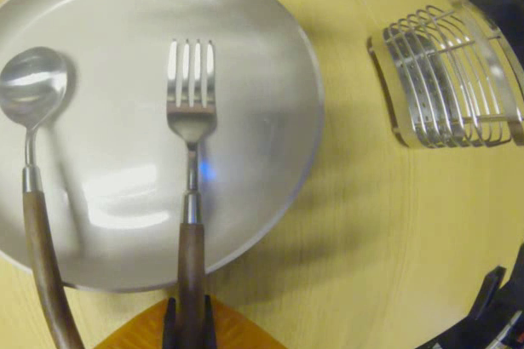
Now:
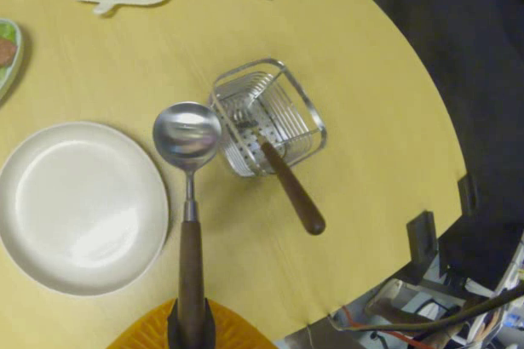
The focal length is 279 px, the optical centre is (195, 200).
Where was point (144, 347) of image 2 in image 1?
on the gripper
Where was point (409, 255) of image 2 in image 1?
[469, 310]
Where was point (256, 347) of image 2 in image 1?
on the gripper
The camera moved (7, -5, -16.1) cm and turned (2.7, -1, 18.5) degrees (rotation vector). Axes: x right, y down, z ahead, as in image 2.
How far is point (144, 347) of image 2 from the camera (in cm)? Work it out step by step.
In image 1: it moves with the camera, so can't triangulate
Estimated depth ≈ 9.3 cm
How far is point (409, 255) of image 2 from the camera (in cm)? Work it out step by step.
In image 1: (469, 310)
Lens distortion: too large to triangulate
Estimated depth ≈ 35.8 cm
